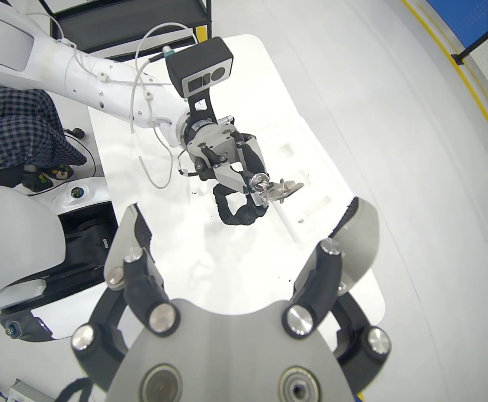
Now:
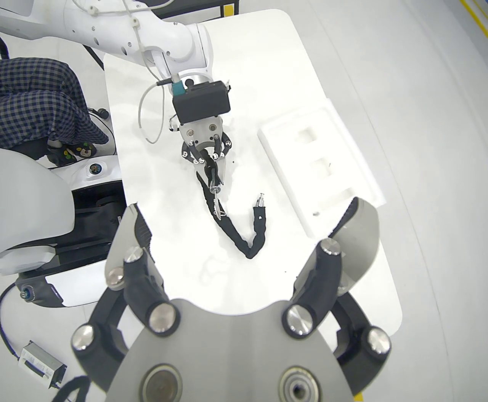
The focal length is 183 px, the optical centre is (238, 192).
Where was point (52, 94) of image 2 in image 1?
[28, 119]
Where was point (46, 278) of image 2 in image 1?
[32, 311]
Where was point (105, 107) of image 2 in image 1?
[80, 127]
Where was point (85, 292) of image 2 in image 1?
[74, 322]
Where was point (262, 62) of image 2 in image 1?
[240, 85]
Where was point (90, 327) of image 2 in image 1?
on the gripper
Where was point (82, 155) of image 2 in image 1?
[58, 177]
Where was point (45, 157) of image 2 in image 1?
[21, 183]
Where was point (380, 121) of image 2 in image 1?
[347, 128]
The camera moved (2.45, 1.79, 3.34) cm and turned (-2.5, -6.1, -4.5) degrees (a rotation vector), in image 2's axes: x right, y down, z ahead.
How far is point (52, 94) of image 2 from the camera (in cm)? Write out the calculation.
Same point in image 1: (28, 119)
Lens distortion: too large to triangulate
Depth by eye ≈ 60.6 cm
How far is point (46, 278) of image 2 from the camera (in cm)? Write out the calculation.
Same point in image 1: (32, 311)
Lens distortion: too large to triangulate
Depth by eye ≈ 66.2 cm
